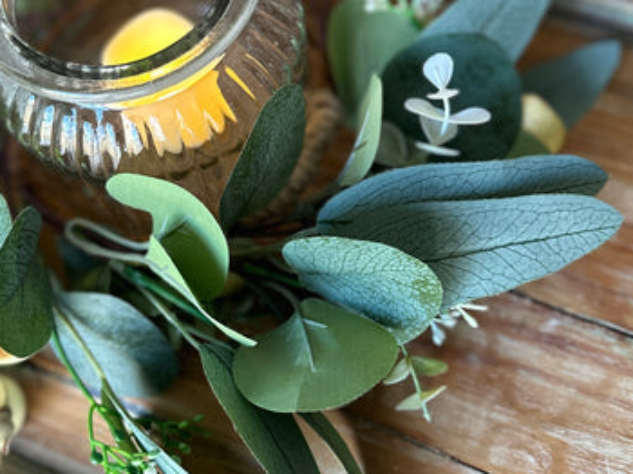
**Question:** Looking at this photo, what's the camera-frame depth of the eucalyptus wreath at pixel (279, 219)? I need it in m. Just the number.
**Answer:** 0.528

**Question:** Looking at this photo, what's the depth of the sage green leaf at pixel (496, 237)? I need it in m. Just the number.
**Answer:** 0.462

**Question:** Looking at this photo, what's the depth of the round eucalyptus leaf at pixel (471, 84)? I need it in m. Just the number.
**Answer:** 0.499

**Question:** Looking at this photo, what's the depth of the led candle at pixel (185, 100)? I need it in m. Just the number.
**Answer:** 0.478

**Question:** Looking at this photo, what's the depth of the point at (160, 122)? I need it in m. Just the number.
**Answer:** 0.481

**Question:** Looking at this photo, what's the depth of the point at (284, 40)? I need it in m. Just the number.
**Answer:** 0.501

